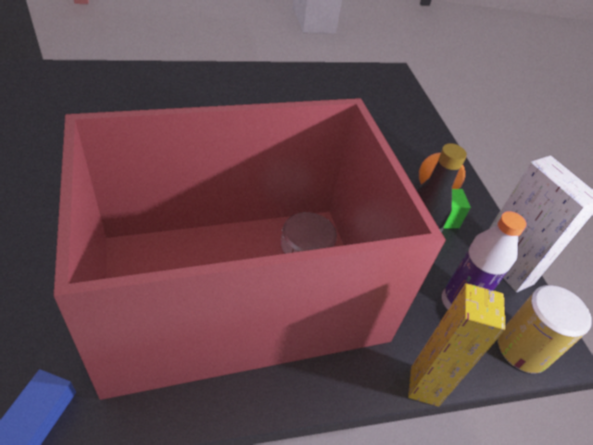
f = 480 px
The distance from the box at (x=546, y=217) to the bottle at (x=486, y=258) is 12.4 cm.
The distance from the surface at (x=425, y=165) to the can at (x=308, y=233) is 27.0 cm.
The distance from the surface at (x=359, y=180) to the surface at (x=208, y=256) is 25.3 cm.
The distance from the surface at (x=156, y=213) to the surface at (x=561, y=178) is 57.2 cm.
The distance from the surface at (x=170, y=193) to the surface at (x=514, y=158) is 224.6 cm.
